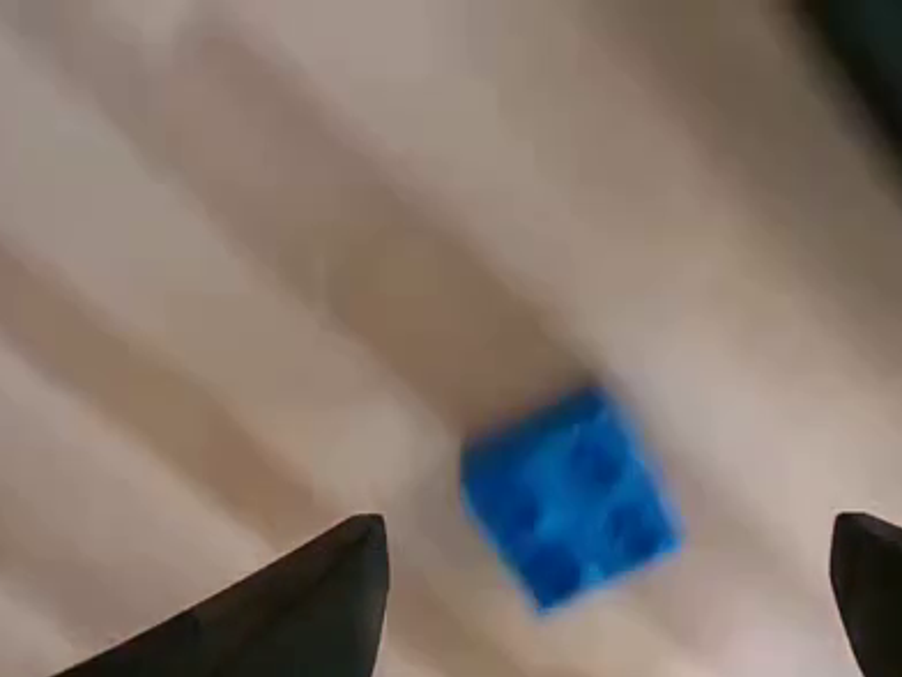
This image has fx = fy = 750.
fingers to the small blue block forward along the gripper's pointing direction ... 1.0 inches
